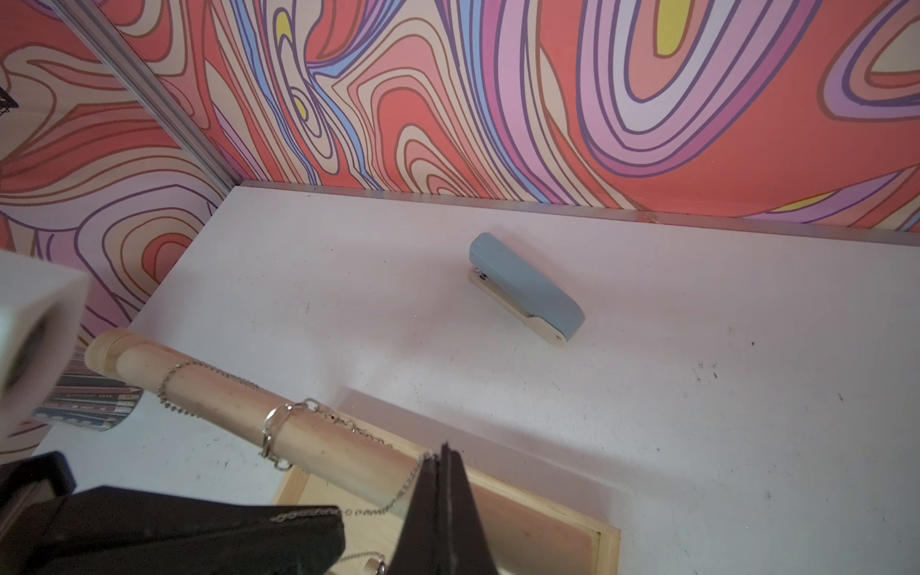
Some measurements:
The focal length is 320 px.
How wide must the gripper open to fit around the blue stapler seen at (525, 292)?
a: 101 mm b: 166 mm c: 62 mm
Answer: c
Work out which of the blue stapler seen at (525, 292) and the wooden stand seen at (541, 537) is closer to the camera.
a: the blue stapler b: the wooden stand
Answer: b
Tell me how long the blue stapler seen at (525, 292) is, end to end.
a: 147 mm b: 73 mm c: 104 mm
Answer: a
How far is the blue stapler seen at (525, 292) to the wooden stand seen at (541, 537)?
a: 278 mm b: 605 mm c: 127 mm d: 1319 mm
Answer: a
